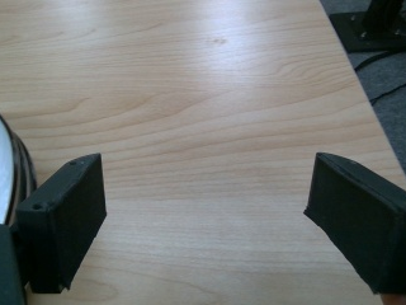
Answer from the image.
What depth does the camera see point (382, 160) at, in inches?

6.5 inches, roughly.

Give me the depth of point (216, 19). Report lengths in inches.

Roughly 10.2 inches from the viewpoint.

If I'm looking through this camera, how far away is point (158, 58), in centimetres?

Close to 23.0 centimetres.

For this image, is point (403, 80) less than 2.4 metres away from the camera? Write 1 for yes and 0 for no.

1

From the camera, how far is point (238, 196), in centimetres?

15.6 centimetres or so.

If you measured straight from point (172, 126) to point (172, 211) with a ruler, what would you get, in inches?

Around 2.4 inches, point to point.

